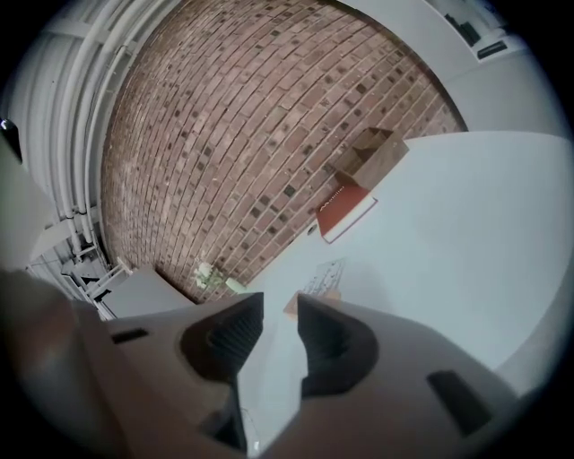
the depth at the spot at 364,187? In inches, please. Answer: 13.2 in
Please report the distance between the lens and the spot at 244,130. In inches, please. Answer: 18.7 in
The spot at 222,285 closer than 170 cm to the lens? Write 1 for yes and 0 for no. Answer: 1
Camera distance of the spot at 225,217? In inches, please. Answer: 25.4 in
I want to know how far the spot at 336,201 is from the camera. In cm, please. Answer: 41.6 cm
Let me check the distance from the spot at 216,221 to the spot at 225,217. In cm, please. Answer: 6.3 cm
